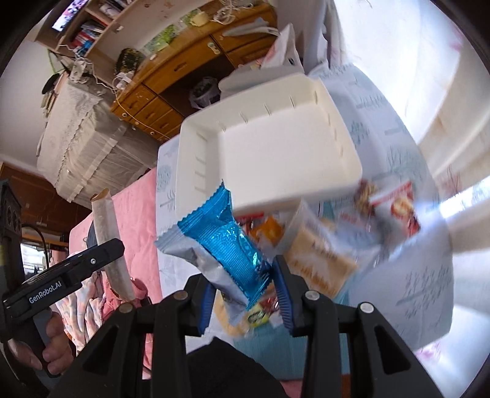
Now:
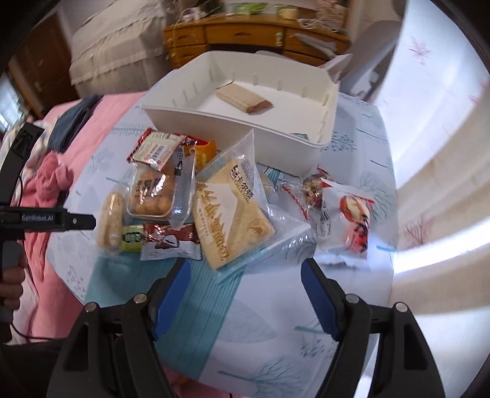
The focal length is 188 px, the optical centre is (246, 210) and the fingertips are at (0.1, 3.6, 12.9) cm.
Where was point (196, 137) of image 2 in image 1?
[248, 215]
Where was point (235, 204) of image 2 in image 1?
[326, 263]
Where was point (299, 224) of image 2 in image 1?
[371, 248]
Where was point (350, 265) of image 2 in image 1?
[414, 243]
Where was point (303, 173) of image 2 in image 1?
[349, 194]
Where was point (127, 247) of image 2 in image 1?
[257, 324]
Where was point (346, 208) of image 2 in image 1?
[396, 213]
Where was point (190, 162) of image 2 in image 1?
[266, 245]
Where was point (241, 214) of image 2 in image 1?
[332, 267]
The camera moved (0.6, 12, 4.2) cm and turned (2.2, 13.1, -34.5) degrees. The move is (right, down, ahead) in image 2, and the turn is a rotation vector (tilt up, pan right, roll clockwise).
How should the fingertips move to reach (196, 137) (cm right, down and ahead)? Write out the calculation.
Same point in image 1: (248, 215)
Lens distortion: too large to triangulate
Depth ~ 28.7 cm
Right of the camera ~ -8.2 cm
Down from the camera ~ -12.1 cm
From the fingertips = (right, down, depth) - fingertips = (-8.2, -12.1, 28.7) - (0.1, 3.6, 12.9) = (-8.3, -15.7, 15.8) cm
Between the fingers? no
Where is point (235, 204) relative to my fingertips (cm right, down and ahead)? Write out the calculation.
Same point in image 1: (326, 263)
Lens distortion: too large to triangulate
Depth ~ 19.9 cm
Right of the camera = (x - centre x) * depth / focal length = (235 - 246) * 19.9 / 188 = -1.2 cm
Down from the camera = (y - centre y) * depth / focal length = (204 - 210) * 19.9 / 188 = -0.6 cm
From the fingertips = (right, down, depth) - fingertips = (-1.2, -0.6, 19.9) - (0.1, 3.6, 12.9) = (-1.3, -4.2, 7.0) cm
Between the fingers? no
